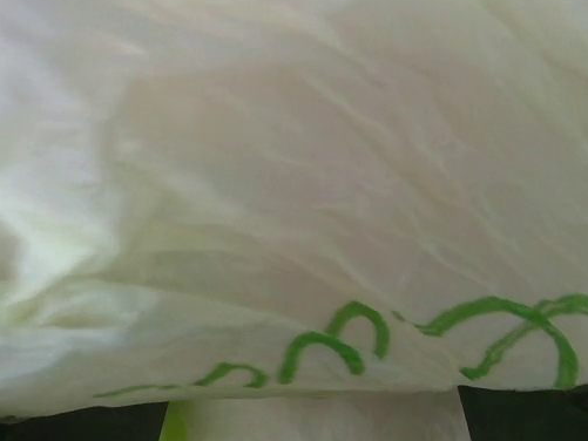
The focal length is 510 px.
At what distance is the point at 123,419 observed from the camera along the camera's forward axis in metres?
0.110

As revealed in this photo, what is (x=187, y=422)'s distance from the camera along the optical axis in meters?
0.201

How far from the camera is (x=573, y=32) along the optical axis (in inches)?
5.66

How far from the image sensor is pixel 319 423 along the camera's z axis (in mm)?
183

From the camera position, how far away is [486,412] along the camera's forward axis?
0.380 ft

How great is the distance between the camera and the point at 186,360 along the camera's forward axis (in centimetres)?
11.3

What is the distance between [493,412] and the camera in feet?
0.364

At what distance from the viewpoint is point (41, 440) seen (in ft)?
0.255
